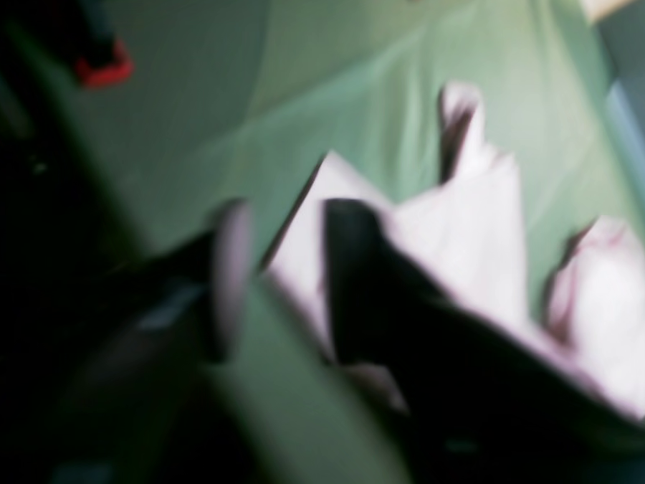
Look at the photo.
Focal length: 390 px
The table at (253, 79) and the point at (331, 80): which of them is farther from the lens?
point at (331, 80)

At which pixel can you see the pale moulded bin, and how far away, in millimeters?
No pale moulded bin visible

